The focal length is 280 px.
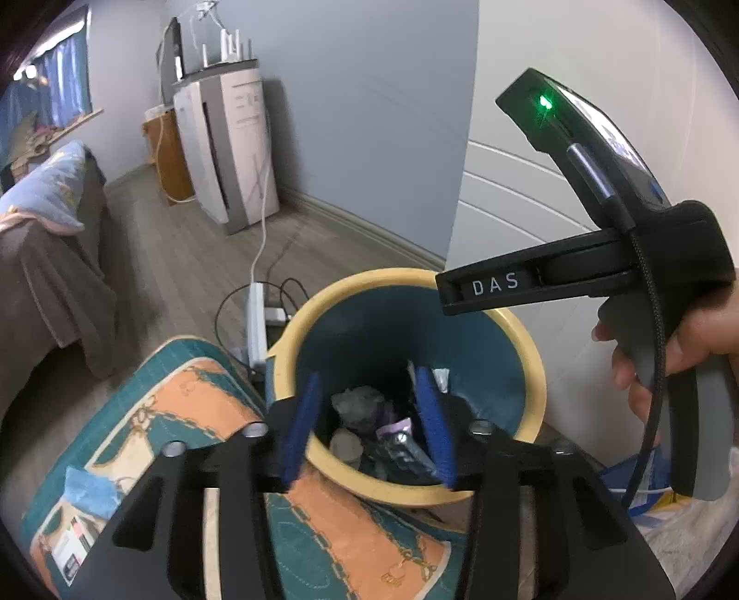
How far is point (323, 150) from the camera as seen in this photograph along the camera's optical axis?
29.76 inches

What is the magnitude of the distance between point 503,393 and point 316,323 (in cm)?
23.0

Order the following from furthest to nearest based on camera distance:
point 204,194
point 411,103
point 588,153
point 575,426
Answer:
point 204,194, point 411,103, point 575,426, point 588,153

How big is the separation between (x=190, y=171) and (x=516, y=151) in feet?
3.949

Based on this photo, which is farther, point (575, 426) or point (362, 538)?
point (575, 426)

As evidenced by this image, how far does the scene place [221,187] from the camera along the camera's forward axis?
2.620 ft

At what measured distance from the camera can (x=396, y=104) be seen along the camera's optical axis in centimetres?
50.8

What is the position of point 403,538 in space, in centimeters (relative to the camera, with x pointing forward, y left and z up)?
(16.7, -2.6, -18.5)

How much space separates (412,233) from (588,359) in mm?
511

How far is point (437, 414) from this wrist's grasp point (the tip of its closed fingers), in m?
0.048

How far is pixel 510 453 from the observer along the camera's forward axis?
0.215 ft

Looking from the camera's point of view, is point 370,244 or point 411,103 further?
point 370,244

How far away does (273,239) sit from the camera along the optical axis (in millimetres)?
880

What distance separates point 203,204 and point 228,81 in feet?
1.835

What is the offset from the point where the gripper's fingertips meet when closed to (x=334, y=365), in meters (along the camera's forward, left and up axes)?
(0.227, 0.046, -0.043)

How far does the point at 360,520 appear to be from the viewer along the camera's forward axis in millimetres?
177

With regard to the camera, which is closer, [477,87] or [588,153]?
[588,153]

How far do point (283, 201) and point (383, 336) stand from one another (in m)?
0.866

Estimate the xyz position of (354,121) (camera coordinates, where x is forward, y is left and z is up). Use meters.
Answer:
(0.610, 0.039, 0.463)

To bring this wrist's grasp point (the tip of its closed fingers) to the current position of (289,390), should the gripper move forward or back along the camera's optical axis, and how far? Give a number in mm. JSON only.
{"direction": "forward", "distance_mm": 92}

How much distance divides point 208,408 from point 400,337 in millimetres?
270

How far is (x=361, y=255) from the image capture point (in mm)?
812

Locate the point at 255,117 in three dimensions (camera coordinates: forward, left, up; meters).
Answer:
(0.731, 0.376, 0.612)

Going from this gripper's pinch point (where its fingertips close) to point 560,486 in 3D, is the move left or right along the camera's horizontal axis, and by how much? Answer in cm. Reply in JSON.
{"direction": "right", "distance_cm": 4.8}

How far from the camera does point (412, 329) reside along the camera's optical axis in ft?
1.291

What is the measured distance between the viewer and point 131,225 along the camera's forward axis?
3.549 feet

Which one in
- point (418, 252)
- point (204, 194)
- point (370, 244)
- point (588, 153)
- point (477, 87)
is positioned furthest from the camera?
point (204, 194)
